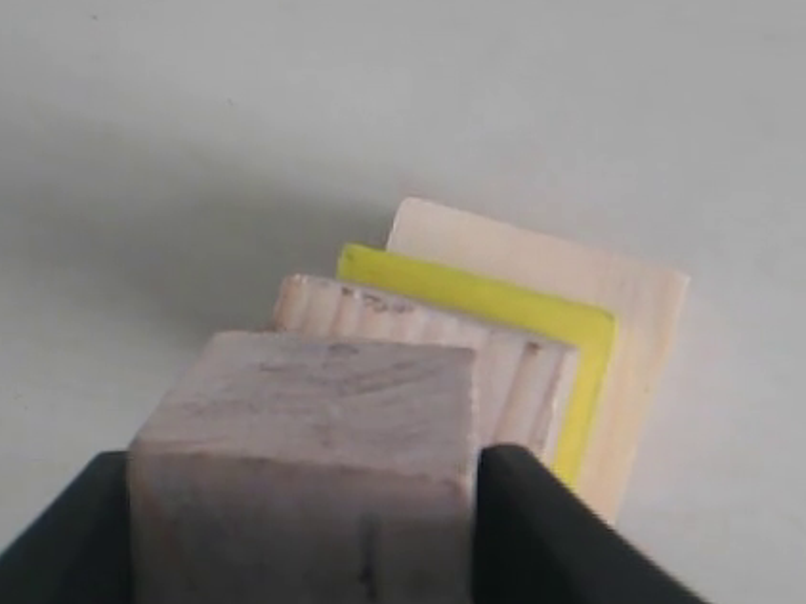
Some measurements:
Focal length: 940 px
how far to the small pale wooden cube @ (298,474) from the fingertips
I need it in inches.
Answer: About 1.0 inches.
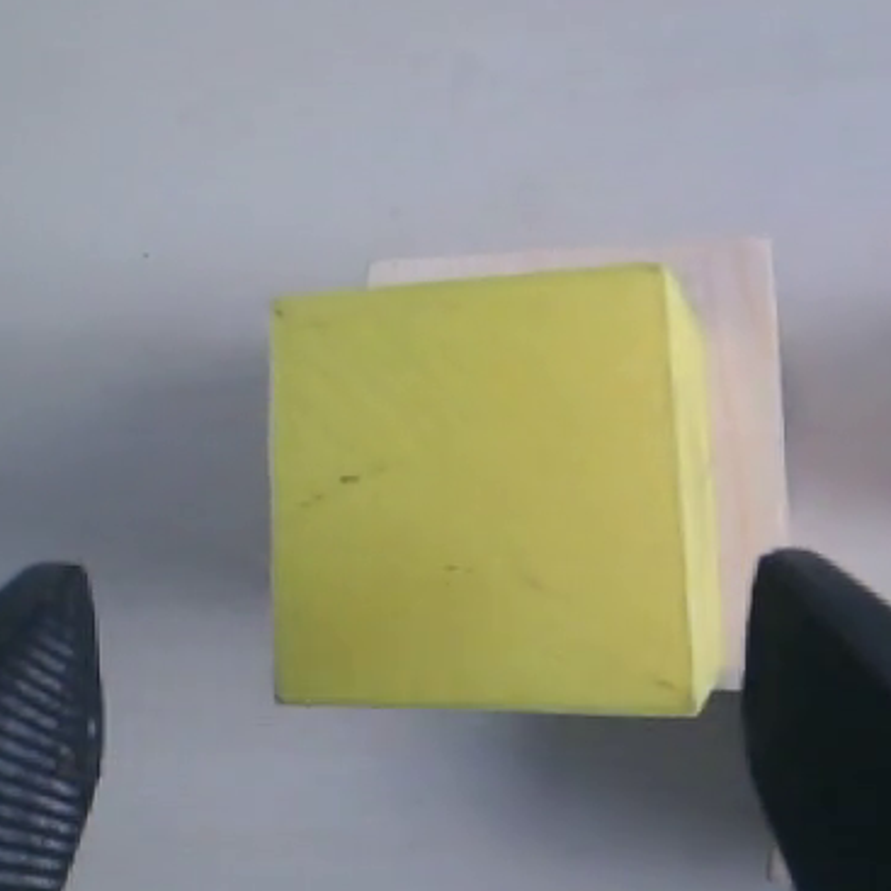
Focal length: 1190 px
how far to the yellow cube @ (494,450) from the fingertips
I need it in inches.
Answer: About 2.0 inches.
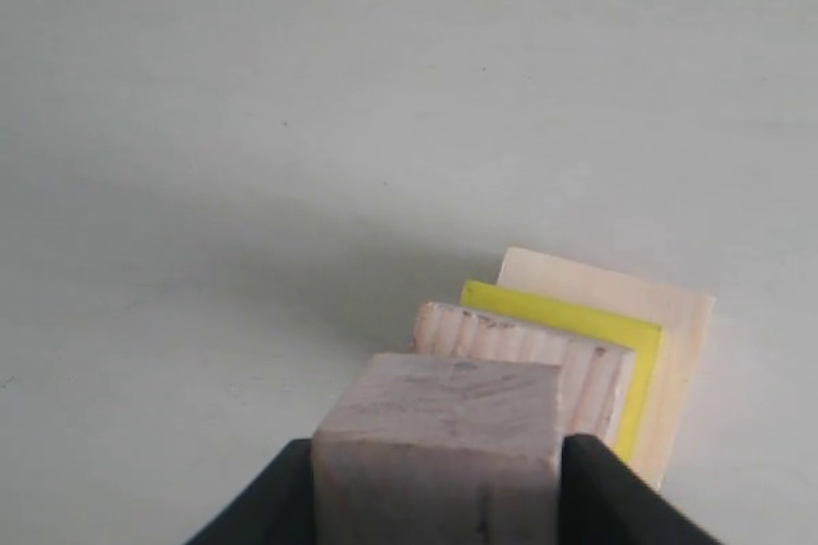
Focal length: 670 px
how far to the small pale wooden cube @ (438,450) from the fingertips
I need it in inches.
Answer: About 1.0 inches.
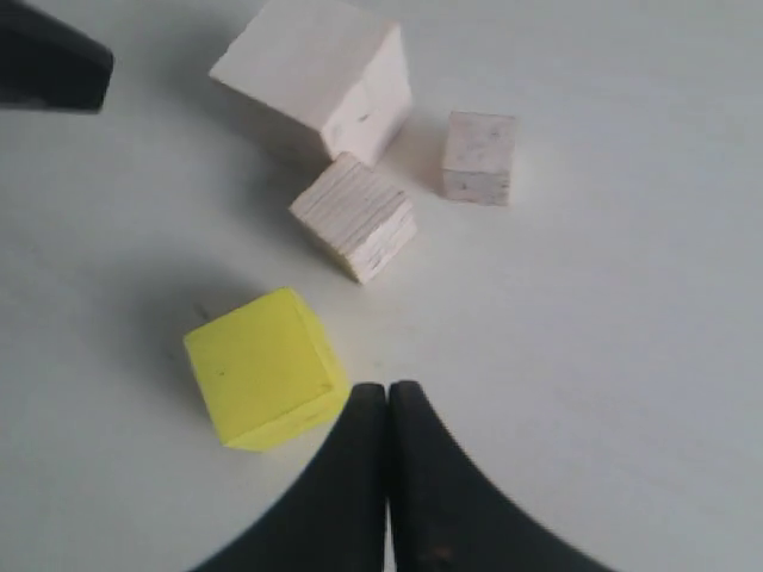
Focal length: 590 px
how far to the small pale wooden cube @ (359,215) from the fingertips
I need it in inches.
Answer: About 8.3 inches.
